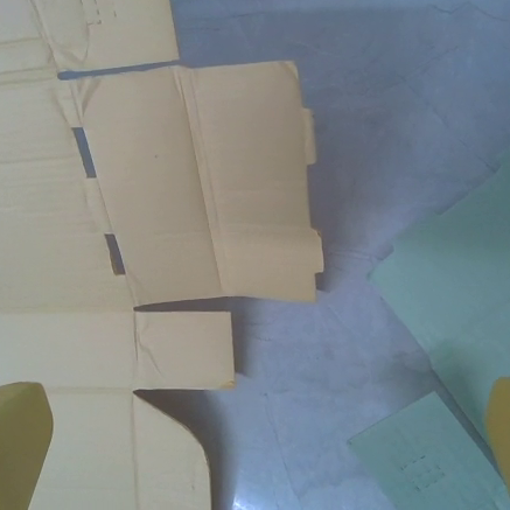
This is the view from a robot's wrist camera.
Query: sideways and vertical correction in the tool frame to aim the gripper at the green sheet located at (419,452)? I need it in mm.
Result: 53 mm to the right, 65 mm down.
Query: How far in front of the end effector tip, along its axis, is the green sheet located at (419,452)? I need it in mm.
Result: ~39 mm.
